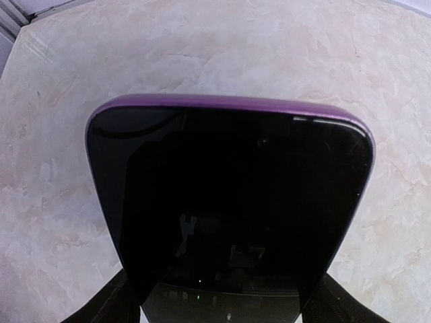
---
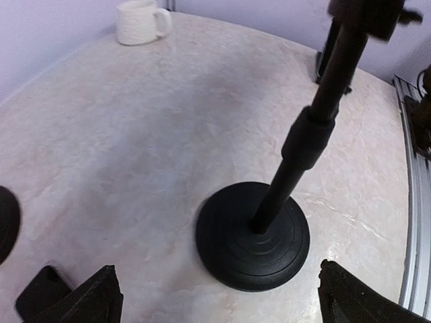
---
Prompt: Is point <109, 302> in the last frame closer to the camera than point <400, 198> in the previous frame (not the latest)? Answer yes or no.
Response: Yes.

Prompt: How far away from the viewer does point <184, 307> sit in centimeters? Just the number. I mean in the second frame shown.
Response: 17.8

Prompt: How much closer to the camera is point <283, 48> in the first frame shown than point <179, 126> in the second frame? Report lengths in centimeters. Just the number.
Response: 13.5

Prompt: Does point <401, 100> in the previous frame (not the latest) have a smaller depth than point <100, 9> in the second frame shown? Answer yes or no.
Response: Yes.

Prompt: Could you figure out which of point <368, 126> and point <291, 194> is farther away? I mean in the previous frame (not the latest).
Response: point <368, 126>

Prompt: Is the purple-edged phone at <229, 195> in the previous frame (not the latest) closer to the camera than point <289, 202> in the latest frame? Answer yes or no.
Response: Yes.

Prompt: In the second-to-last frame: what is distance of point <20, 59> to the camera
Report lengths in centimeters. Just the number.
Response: 19.5

